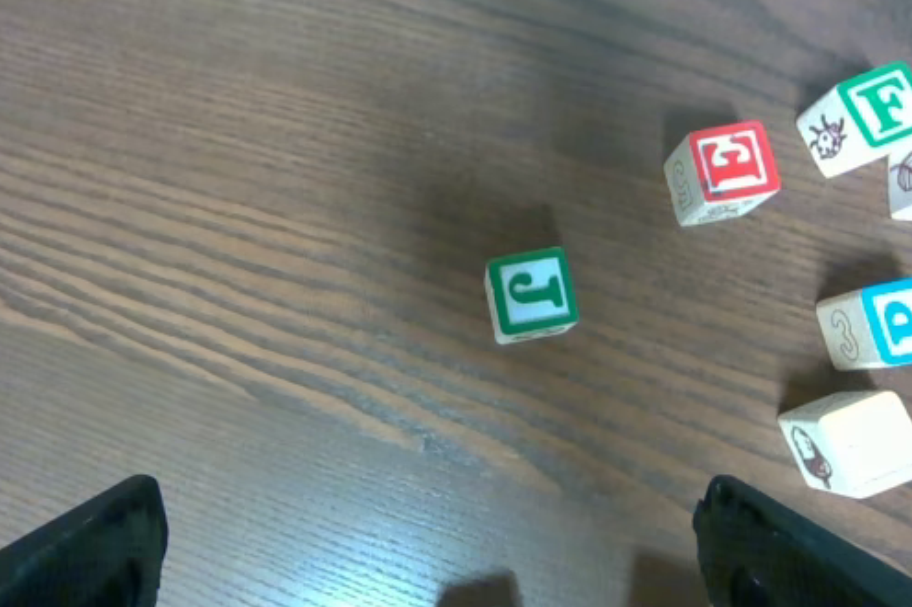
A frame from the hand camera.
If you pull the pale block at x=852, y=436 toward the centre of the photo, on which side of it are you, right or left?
left
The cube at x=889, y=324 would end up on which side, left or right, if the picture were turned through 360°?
right
